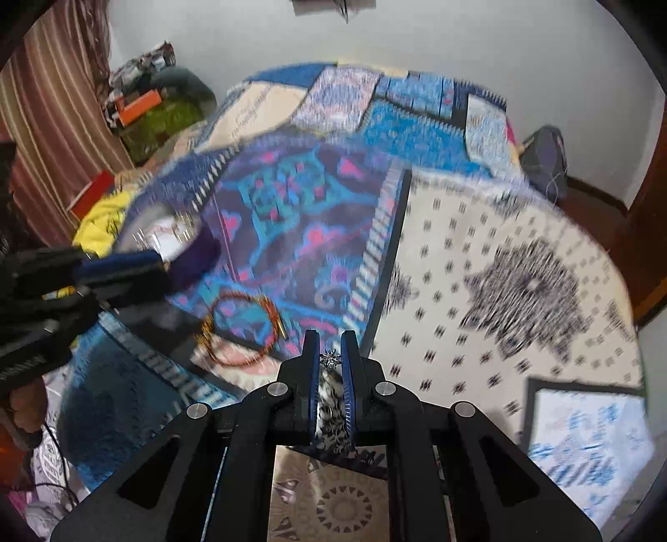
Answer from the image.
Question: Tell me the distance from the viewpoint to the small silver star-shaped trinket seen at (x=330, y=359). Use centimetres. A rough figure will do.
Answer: 15 centimeters

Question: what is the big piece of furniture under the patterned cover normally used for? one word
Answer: sleeping

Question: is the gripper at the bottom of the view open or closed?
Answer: slightly open, nearly closed

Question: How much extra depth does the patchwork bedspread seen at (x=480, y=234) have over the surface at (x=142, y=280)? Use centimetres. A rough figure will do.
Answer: 8 centimeters

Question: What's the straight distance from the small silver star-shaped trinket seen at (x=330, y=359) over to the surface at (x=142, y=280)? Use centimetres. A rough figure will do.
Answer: 12 centimeters

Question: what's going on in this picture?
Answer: a black gripper reaches over a bed with a blue and cream patchwork cover, with a small silver trinket by its fingertips, an orange-brown beaded loop nearby and another black gripper at the left holding a round purple container.

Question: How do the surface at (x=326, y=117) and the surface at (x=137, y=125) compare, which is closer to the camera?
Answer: the surface at (x=326, y=117)

